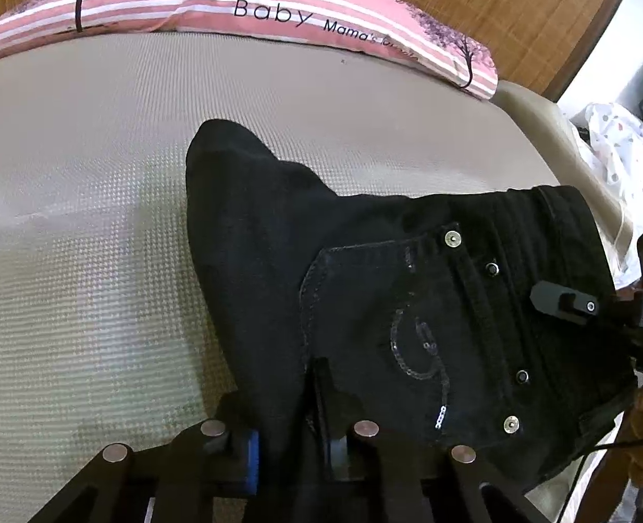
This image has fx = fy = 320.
Q1. Which one is less deep in the scene, the spot at (x=201, y=108) or the spot at (x=371, y=81)?
A1. the spot at (x=201, y=108)

Q2. Could you estimate how far the spot at (x=74, y=331) is from the camera?
A2. 0.121 meters

Q3. Guess how far the spot at (x=427, y=452) is from the lens.
A3. 0.072 meters

